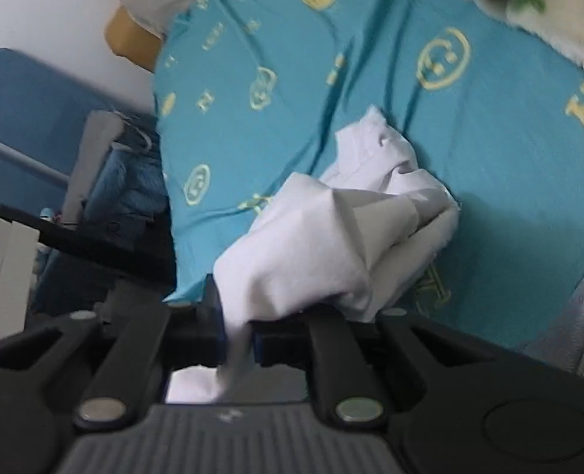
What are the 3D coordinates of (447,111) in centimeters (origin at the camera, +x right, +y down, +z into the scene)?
(15.5, -11.8, 40.4)

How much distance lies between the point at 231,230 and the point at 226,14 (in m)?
0.602

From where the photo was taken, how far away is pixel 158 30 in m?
1.236

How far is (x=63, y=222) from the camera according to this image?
136.2 centimetres

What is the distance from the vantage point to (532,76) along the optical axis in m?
0.338

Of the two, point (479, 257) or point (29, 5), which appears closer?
point (479, 257)

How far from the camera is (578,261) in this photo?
0.269 metres

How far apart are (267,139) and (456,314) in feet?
1.309

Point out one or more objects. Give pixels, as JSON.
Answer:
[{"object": "white garment", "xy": [320, 250]}]

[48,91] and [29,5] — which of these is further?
[48,91]

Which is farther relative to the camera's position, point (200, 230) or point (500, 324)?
point (200, 230)

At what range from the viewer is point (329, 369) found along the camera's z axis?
74mm

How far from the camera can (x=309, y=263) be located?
0.103m

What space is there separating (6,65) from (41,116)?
0.245 metres

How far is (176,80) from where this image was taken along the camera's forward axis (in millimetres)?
1083

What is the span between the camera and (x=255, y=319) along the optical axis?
10.2cm

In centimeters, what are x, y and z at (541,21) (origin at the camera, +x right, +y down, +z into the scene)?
(22.8, -17.8, 31.1)

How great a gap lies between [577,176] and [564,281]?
8.1 centimetres
